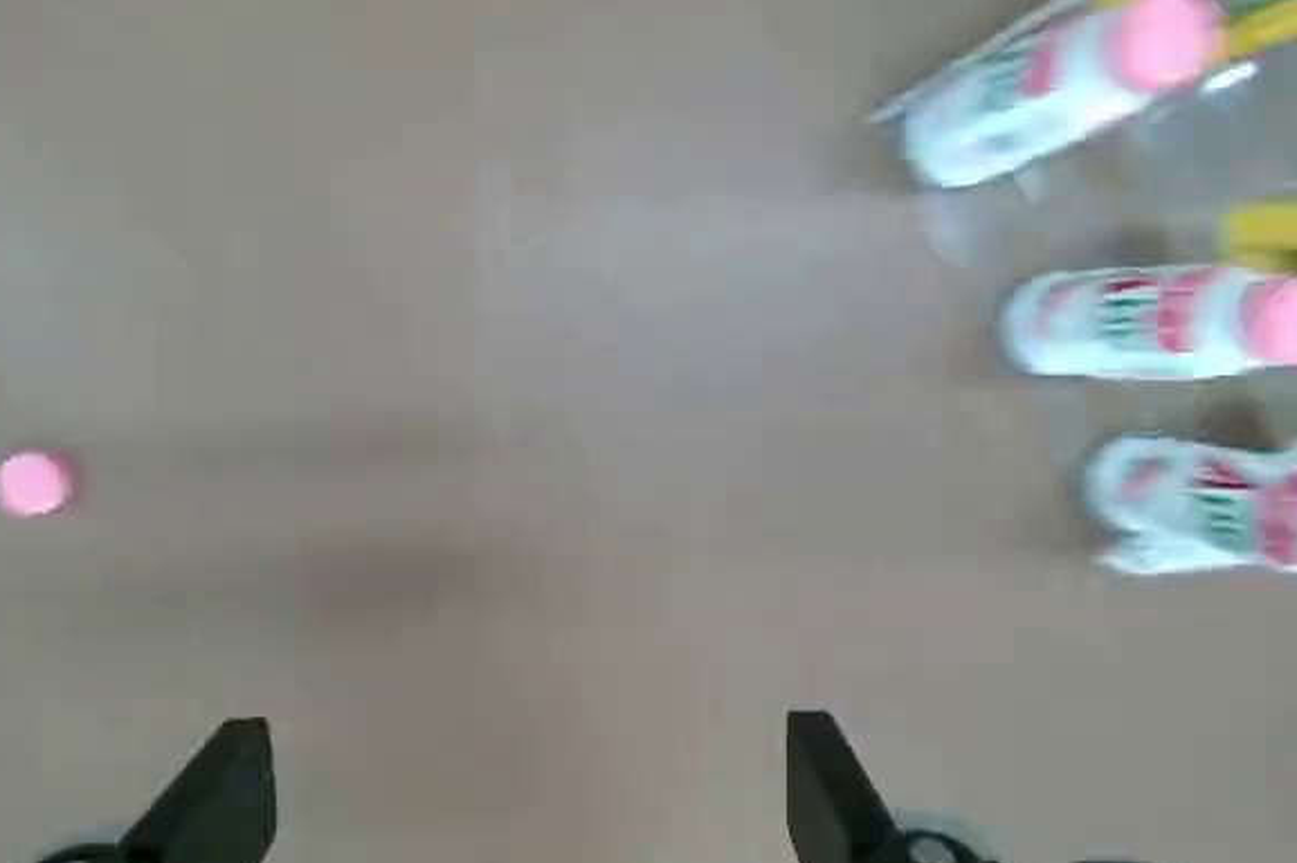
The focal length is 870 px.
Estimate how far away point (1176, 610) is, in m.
0.601
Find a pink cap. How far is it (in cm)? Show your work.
Location: (34, 482)
Edge pixels: (34, 450), (34, 515)
Span in pixels = 515 - 450 = 65 px
Physical span ≈ 4.2 cm
Distance from the camera = focal length * physical span / span in pixels = 870 * 4.2 / 65 = 56.2 cm
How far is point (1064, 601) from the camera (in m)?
0.596
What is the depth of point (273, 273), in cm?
54.6
